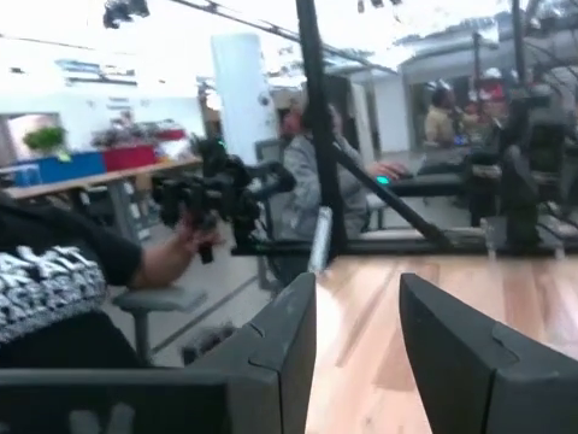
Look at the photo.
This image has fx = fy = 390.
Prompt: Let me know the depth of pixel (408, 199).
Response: About 1.23 m.

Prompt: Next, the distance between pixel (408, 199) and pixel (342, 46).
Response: About 3.24 m.

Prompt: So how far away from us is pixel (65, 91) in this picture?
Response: About 4.08 m.

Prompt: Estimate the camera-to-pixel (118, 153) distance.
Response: About 3.07 m.

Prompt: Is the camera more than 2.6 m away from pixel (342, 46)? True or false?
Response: True.

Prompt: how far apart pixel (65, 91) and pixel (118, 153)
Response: About 1.58 m.

